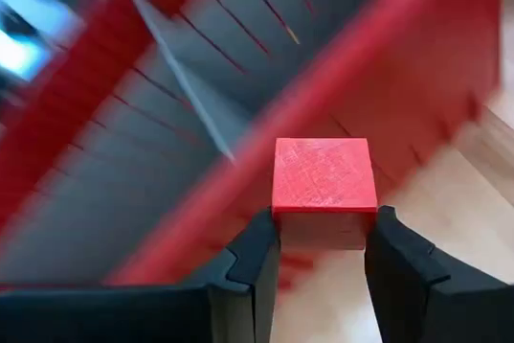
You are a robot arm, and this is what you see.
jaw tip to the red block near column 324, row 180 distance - 2 cm
